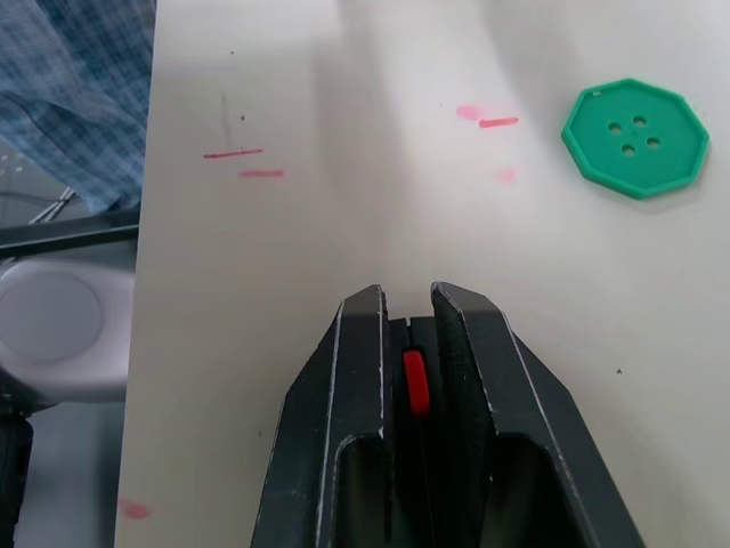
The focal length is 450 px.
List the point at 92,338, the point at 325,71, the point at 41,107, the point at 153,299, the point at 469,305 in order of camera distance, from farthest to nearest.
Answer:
1. the point at 41,107
2. the point at 92,338
3. the point at 325,71
4. the point at 153,299
5. the point at 469,305

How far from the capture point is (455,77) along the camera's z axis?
168 millimetres

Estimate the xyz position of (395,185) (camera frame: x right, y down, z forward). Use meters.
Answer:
(0.009, -0.029, 0.153)

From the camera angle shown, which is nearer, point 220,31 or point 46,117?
point 220,31

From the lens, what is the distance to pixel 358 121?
16.3 cm

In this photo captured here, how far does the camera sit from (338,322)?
0.08 meters

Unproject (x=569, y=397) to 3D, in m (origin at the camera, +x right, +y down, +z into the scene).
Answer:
(0.029, 0.018, 0.064)

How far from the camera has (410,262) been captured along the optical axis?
0.464ft

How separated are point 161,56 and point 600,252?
0.18 metres

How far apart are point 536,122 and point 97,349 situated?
28.4 centimetres

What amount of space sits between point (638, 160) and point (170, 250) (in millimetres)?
159

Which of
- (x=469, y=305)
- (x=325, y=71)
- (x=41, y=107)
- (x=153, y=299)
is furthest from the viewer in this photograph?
(x=41, y=107)

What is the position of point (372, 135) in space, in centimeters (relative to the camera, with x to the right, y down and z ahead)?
(0.2, -4.9, 16.1)

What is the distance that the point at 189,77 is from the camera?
17.5cm

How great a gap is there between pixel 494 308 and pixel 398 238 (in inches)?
2.68

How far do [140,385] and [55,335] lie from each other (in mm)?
179

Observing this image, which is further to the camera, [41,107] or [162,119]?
[41,107]

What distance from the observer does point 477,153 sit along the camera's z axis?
0.15 meters

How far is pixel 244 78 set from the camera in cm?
17.3

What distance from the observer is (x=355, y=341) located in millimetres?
73

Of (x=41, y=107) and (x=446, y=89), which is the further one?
(x=41, y=107)

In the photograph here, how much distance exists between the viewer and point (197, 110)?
16.9 centimetres

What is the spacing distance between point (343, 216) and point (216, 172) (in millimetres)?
50
